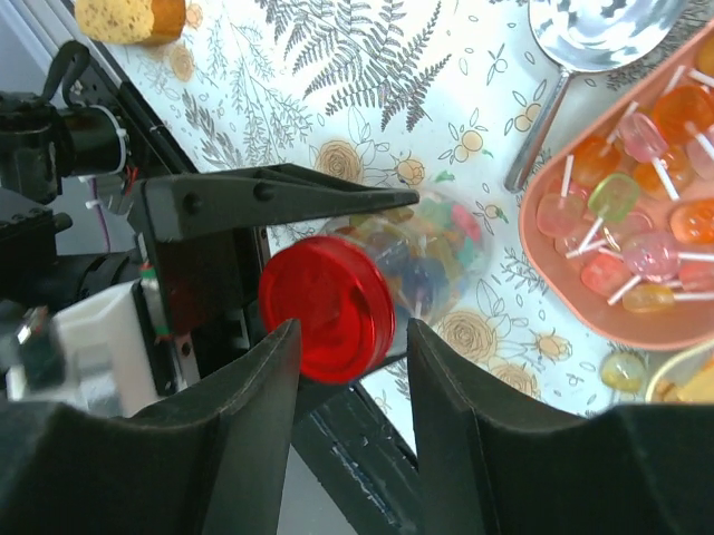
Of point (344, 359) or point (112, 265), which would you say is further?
point (112, 265)

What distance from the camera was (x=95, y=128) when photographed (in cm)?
39.4

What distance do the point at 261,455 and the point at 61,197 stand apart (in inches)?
23.90

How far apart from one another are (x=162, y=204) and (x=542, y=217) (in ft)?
0.589

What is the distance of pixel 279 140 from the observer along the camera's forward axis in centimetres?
33.2

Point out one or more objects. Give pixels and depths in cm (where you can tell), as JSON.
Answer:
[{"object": "lid", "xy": [328, 309], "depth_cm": 18.5}, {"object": "clear jar", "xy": [433, 252]}]

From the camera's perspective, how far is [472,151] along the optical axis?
10.09 inches

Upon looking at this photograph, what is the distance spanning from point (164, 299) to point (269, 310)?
0.046 meters

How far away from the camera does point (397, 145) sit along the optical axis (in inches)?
11.06

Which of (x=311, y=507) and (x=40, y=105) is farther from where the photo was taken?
(x=311, y=507)

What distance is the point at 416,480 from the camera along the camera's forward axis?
0.367m

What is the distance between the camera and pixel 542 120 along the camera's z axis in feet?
0.691

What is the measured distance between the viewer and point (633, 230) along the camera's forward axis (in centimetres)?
21.1

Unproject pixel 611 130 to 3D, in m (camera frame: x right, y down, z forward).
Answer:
(0.119, -0.066, 0.203)

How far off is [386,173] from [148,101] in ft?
0.841

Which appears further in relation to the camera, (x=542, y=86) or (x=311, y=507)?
(x=311, y=507)

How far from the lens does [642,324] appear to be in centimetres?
21.3

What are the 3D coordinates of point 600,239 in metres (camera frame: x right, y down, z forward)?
(0.123, -0.017, 0.220)
